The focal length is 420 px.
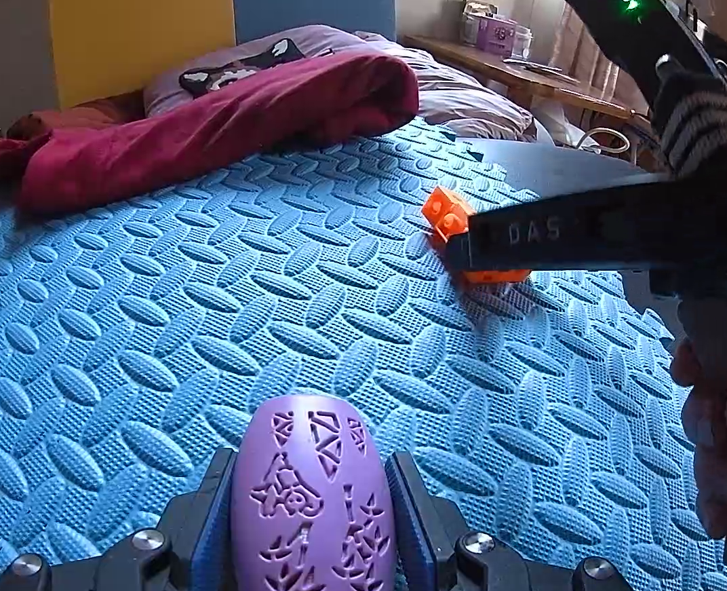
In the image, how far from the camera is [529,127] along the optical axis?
1.740 ft

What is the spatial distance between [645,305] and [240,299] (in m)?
0.238

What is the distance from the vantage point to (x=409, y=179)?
282mm

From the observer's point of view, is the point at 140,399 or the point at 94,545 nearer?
the point at 94,545

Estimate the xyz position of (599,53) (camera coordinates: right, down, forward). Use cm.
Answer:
(89.2, -91.4, 116.3)

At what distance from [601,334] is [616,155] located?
1047 millimetres

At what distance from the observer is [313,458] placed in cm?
9.3

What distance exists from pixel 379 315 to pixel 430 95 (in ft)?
1.447

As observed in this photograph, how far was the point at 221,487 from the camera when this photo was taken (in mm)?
88

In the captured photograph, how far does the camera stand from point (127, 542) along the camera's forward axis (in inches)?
2.36

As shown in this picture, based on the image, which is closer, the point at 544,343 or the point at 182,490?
the point at 182,490

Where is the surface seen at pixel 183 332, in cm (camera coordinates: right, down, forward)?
(-7.2, 1.4, 15.5)

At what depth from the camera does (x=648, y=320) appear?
20.9 cm

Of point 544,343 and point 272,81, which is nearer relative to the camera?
point 544,343

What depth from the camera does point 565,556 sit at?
10.5 centimetres

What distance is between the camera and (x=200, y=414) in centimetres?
12.9

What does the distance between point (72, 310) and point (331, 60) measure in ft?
0.843

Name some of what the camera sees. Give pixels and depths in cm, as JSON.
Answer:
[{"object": "blue foam mat", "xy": [110, 319], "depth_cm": 15.4}, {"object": "purple egg-shaped shell", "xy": [315, 529], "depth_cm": 8.0}]
